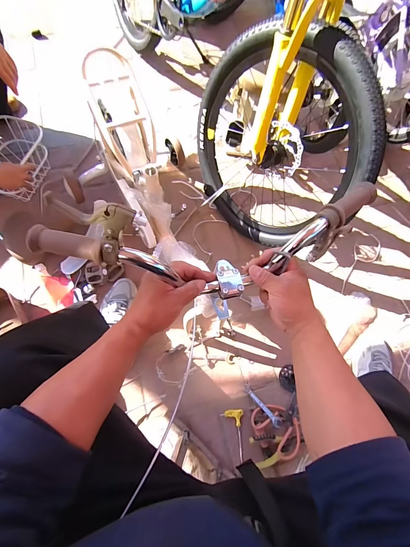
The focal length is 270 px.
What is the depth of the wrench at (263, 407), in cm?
79.3
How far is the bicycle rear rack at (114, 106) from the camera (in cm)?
69.1
